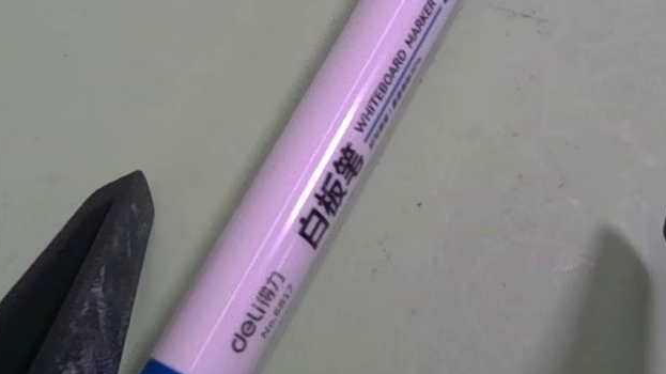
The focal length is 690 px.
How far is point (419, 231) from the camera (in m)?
0.116
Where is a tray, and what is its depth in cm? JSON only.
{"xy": [638, 6], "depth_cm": 13.1}
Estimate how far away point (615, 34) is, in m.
0.129
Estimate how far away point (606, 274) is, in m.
0.119
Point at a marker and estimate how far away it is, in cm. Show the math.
Position in the image: (307, 209)
Edges: (230, 218), (315, 263)
Span in the image = √((315 - 230)² + (263 - 218)²) = 96 px
Actual span ≈ 1.4 cm
Distance = focal length · actual span / span in the image = 690 · 1.4 / 96 = 10.1 cm
